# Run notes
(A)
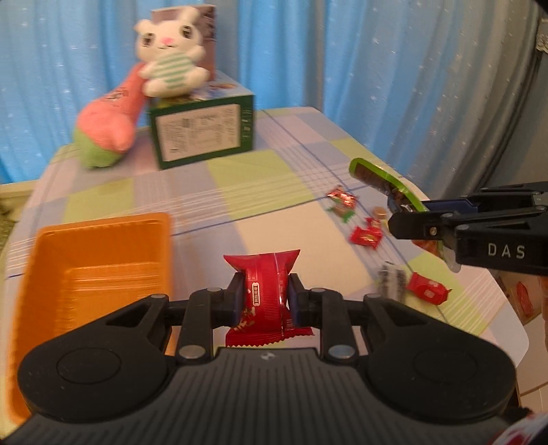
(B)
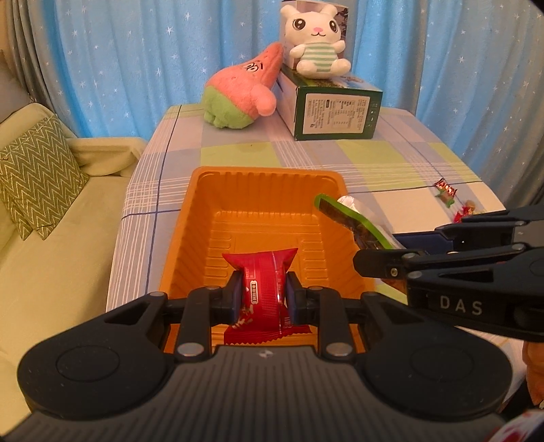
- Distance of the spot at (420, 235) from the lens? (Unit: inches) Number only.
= 6.0
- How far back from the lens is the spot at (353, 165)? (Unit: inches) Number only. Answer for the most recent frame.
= 18.9
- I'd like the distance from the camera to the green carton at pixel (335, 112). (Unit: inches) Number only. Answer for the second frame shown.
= 19.6
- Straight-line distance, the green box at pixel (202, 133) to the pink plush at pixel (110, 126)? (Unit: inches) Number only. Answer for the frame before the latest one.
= 7.5
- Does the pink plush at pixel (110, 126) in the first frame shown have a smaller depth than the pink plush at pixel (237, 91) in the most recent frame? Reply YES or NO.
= YES.
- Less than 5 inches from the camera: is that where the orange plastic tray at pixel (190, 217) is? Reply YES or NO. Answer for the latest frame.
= NO.
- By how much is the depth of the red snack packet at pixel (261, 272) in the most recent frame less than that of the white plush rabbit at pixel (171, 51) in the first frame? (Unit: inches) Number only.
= 8.6
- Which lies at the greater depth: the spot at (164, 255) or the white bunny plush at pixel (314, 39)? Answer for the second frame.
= white bunny plush at pixel (314, 39)
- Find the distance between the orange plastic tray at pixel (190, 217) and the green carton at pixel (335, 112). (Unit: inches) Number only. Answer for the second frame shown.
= 15.0
